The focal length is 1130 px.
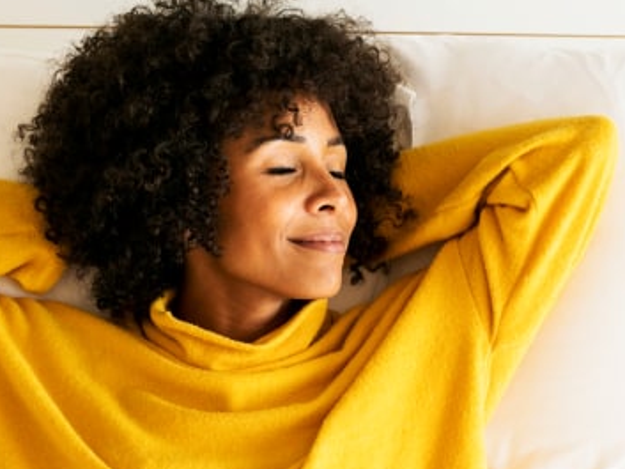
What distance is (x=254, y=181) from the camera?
118 cm

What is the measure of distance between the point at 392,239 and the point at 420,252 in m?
0.04

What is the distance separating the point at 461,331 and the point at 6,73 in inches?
24.6

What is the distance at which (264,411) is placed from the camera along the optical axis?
1.14 metres

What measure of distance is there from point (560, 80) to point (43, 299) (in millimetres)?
643

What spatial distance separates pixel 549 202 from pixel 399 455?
11.8 inches

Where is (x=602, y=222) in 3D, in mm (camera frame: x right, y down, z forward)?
(305, -13, 1211)

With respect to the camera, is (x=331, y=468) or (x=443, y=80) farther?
(x=443, y=80)

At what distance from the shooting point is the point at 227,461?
1119 mm

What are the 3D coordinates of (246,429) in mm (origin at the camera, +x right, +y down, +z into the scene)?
(-66, 195, 1126)

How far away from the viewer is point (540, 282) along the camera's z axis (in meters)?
1.16

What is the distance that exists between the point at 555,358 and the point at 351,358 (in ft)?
0.70

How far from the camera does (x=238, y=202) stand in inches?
46.7

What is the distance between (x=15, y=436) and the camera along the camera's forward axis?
3.79ft

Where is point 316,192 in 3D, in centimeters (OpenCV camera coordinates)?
(0, -4, 115)

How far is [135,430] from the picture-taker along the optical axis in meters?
1.13

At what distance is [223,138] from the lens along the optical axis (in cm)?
121

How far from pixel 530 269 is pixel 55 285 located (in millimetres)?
546

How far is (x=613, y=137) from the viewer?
1.19 metres
